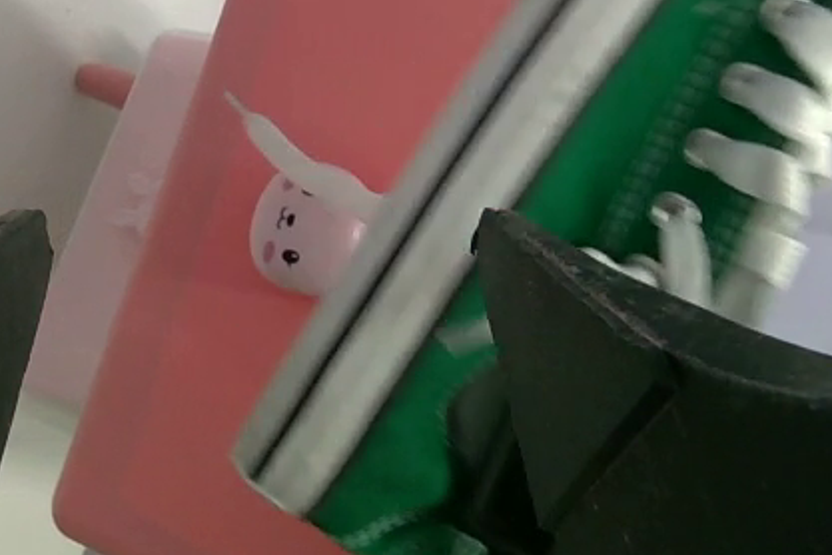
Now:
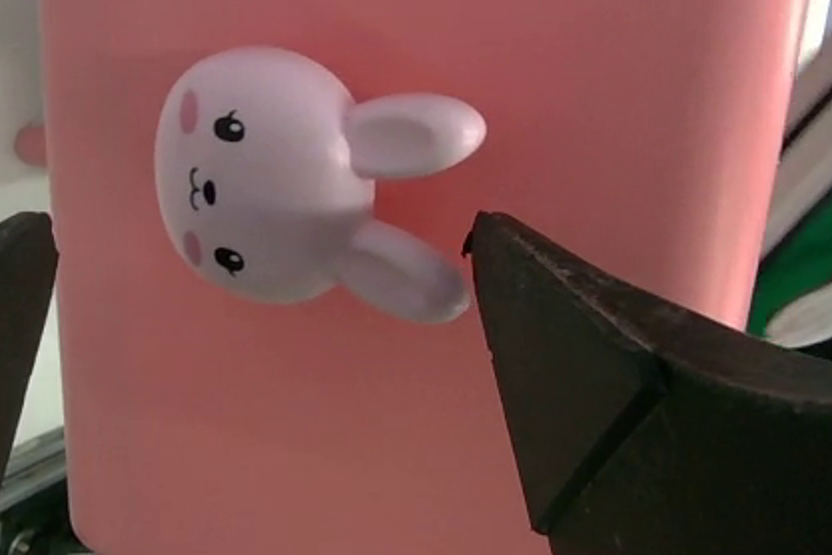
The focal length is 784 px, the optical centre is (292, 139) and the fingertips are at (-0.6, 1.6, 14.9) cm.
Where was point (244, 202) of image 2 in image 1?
[309, 228]
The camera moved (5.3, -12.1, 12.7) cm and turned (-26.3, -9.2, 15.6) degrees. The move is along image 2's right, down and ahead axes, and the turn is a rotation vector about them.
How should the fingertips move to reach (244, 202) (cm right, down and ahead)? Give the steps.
Match in image 1: (309, 228)
Lens distortion: small
With the camera's turn undone = (309, 228) rotated by (26.3, 9.2, -15.6) degrees = (415, -169)
Shift in y = -169 - 202 = -371 px
Pixels from centre = -169 - 139 = -308 px
Depth = (focal length · move down - pixels from centre · move ahead) / shift = (784 · (-12.1) - (-308) · 12.7) / (-371) = (-9486.4 - (-3911.6)) / (-371) = -5574.8 / (-371) = 15.0 cm
Right of the camera = (x - centre x) · depth / focal length = (244 - 292) · 15.0 / 784 = -0.9 cm
Down from the camera = (y - centre y) · depth / focal length = (202 - 139) · 15.0 / 784 = 1.2 cm
From the fingertips = (right, down, depth) - fingertips = (-0.9, 1.2, 15.0) - (-0.6, 1.6, 14.9) = (-0.3, -0.4, 0.1) cm
If I closed now, would that point be between the fingertips? yes
